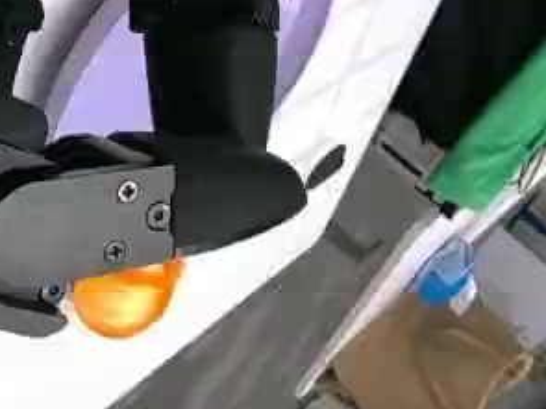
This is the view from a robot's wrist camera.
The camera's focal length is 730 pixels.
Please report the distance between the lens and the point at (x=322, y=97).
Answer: ~58.6 cm.
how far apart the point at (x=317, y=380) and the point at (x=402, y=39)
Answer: ~93.8 cm.
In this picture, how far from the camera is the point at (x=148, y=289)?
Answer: ~46.1 cm.
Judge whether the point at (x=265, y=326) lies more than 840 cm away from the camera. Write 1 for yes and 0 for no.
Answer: 0
